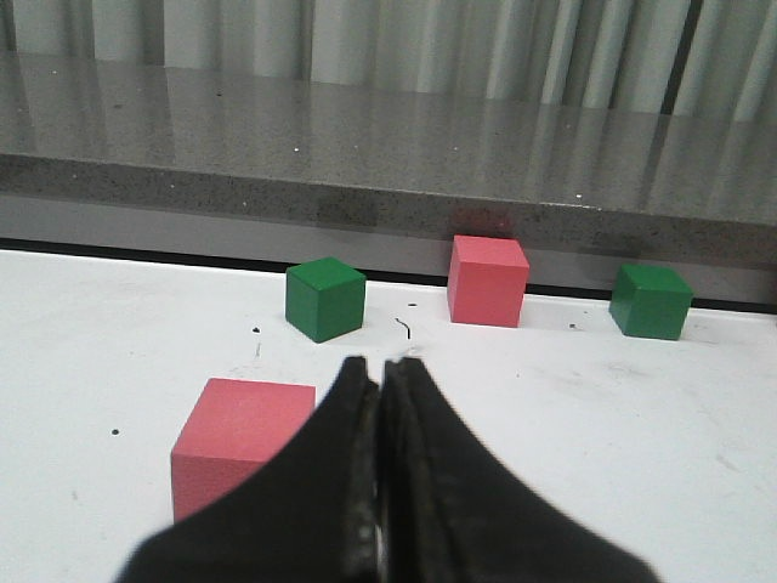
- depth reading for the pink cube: 51 cm
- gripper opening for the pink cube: 7 cm
